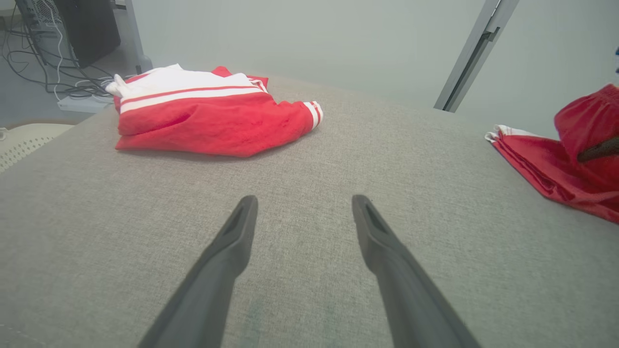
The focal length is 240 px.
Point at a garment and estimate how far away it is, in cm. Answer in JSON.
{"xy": [194, 111], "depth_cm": 20.6}
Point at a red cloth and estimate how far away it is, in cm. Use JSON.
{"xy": [572, 182], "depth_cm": 23.8}
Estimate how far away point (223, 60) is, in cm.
73.9
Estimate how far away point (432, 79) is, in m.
0.65
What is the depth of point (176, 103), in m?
0.21
